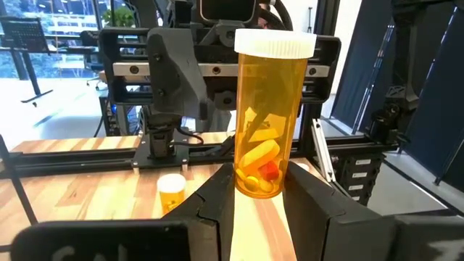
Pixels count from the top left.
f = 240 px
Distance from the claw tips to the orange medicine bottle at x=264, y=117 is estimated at 4 centimeters.
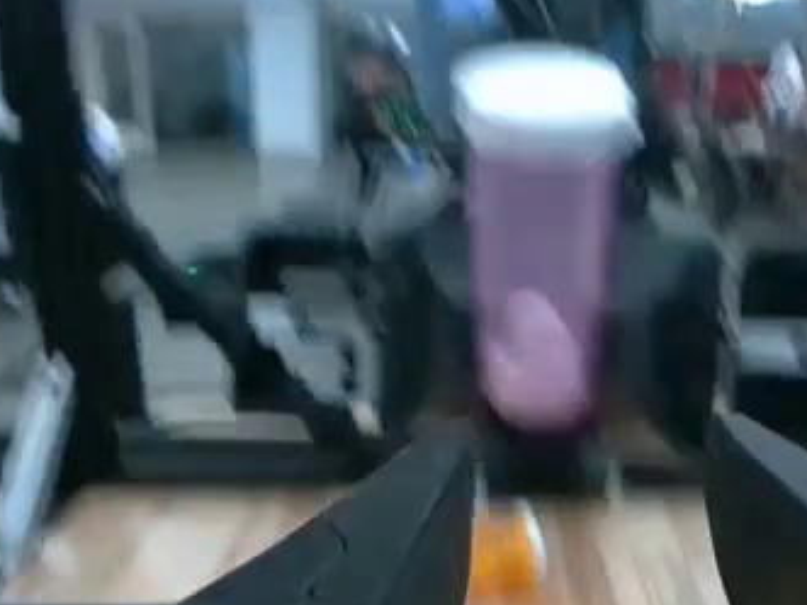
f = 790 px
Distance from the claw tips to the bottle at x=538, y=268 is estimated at 4 centimeters.
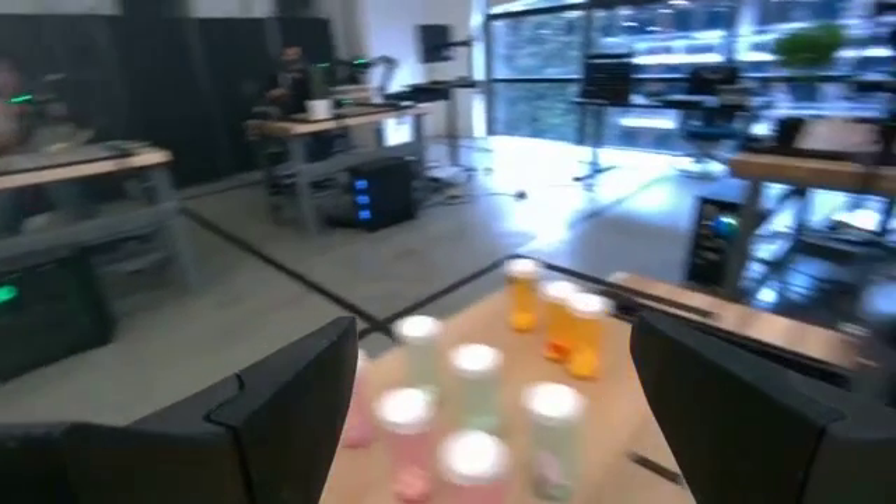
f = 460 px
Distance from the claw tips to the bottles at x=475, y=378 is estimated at 16 centimeters.
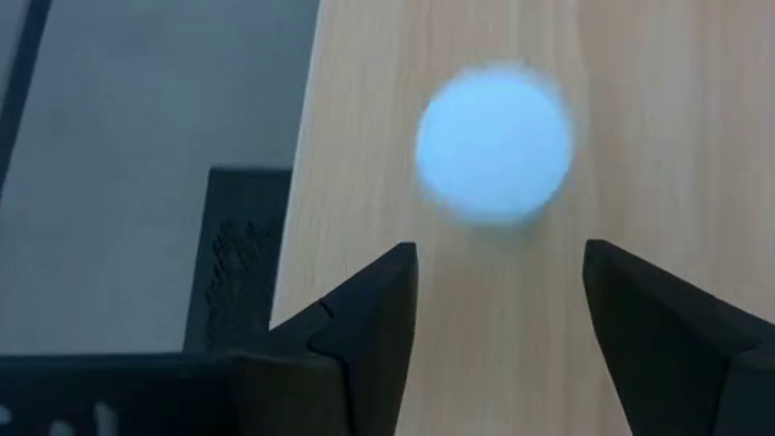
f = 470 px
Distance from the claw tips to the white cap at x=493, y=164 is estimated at 4 centimeters.
